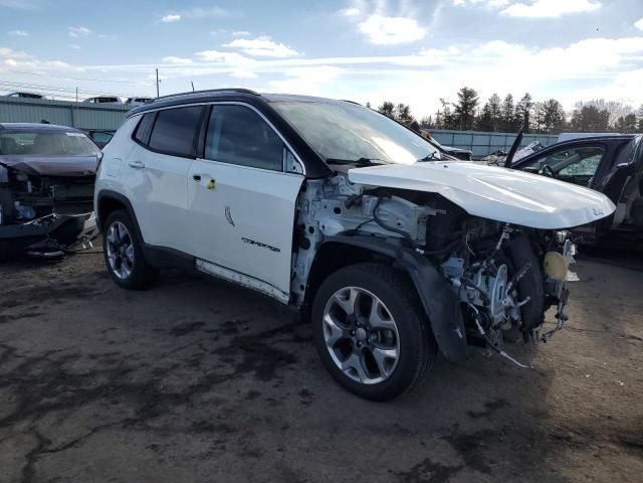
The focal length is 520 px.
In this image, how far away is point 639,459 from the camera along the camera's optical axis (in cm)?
275

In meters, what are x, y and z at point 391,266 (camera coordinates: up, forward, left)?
(-0.15, 3.21, -0.43)

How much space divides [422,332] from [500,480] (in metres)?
0.83

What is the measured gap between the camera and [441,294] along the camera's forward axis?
9.61 ft

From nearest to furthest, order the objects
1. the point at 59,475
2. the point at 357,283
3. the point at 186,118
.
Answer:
the point at 59,475
the point at 357,283
the point at 186,118

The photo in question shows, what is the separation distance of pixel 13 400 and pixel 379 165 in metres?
2.83

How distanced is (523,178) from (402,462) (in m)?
1.93

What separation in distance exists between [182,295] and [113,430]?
8.10ft

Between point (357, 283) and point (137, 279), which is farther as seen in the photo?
point (137, 279)

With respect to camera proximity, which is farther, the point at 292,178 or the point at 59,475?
the point at 292,178

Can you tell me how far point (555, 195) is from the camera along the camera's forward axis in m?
3.02

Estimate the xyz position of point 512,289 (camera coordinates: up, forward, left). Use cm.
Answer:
(-30, 330, -121)

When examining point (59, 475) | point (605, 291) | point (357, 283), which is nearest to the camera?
point (59, 475)

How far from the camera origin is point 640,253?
23.6 ft

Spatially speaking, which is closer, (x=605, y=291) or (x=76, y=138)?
(x=605, y=291)

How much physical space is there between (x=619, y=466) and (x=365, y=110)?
3373mm

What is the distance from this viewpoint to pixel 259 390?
3.43m

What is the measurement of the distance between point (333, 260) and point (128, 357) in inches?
68.7

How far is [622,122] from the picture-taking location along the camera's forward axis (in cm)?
4847

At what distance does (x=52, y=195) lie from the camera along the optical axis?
6441 millimetres

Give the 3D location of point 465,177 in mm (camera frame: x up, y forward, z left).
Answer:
(386, 3148, -873)

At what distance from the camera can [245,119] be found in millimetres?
4035

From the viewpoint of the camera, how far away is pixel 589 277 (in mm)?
6273
